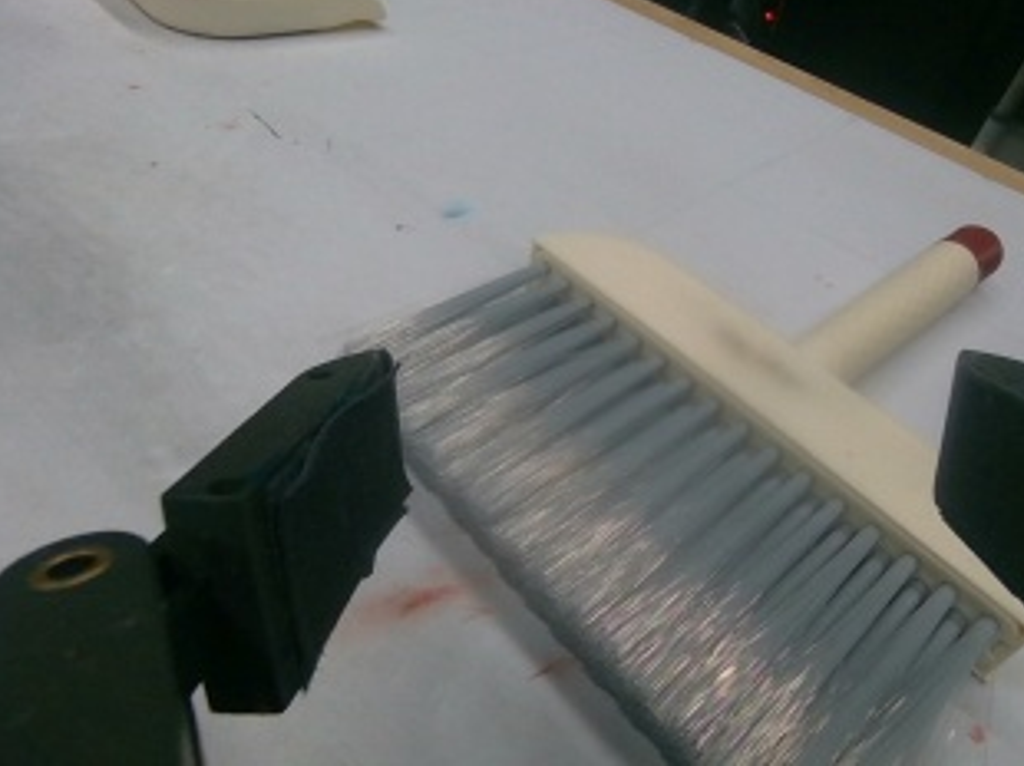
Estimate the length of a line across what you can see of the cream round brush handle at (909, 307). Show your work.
Actual span ~ 2.0 cm
Endpoints: (887, 277), (923, 325)
Span in the image = sqrt((923 - 887)**2 + (325 - 277)**2) = 60 px
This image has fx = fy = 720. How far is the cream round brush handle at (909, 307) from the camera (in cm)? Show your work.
Distance = focal length * actual span / span in the image = 720 * 2.0 / 60 = 24.0 cm
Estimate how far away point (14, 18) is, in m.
0.293
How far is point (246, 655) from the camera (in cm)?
6.6
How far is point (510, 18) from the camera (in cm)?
41.9
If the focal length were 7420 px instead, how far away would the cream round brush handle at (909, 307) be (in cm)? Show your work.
Distance = focal length * actual span / span in the image = 7420 * 2.0 / 60 = 247.3 cm
